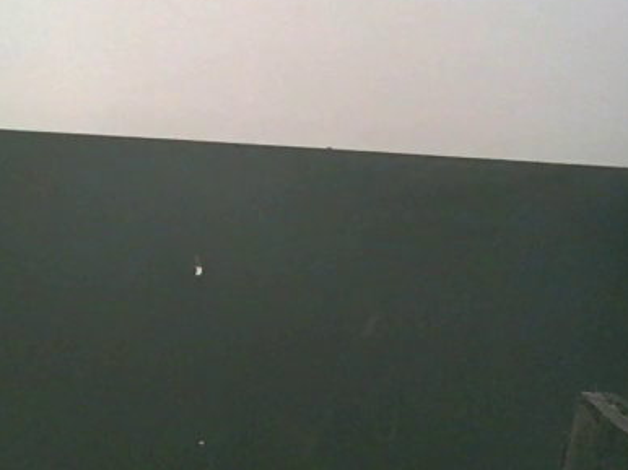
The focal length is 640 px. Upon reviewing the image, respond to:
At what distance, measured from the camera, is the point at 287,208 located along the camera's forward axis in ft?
1.344

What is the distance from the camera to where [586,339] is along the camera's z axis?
13.17 inches

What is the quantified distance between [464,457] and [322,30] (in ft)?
1.001

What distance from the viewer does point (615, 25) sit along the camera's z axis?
452mm

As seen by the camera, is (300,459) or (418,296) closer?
(300,459)

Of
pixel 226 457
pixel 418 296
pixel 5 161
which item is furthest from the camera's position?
pixel 5 161

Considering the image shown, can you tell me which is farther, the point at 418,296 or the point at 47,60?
the point at 47,60

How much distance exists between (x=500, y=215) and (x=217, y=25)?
236mm

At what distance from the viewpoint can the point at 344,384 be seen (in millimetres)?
295

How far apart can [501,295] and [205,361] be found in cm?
16.6

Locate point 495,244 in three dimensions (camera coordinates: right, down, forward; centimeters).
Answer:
(10.9, 0.6, 39.6)

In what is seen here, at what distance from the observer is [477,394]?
0.977ft

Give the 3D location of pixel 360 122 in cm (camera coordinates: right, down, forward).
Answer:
(3.5, -8.7, 49.5)

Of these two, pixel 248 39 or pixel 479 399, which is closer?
pixel 479 399

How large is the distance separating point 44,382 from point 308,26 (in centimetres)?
30.0

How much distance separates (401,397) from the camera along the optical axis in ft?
0.960

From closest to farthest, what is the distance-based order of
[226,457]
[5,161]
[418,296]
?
[226,457]
[418,296]
[5,161]

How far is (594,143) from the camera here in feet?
1.653

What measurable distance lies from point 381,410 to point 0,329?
0.613ft

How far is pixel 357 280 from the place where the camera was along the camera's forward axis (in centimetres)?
35.7

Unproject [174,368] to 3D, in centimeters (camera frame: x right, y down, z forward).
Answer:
(-6.5, 6.2, 29.3)

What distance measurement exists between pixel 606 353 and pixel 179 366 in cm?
20.7

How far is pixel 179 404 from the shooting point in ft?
0.907
